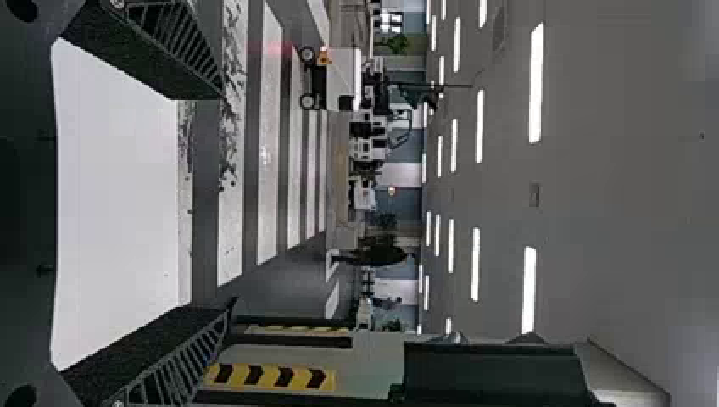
camera to pixel (635, 367) distance pls
Use m. Digits only.
2.33
Q: distance between pixel (116, 275) and pixel (501, 350) in m? Digits only.
1.48
How much is the distance from pixel (613, 153) to pixel (472, 128) in m? Digits only.
4.46
So how far away from us is pixel (501, 350) in this picture in m? Digits only.
1.52
Pixel (289, 377) vs pixel (574, 111): is the first one nearer the camera? True or false?
true
Estimate the distance from the camera to pixel (613, 153). Use m. Digits only.
2.64
Roughly how far is pixel (635, 367) from pixel (574, 111) in the actual scene in m? Digits only.
2.05
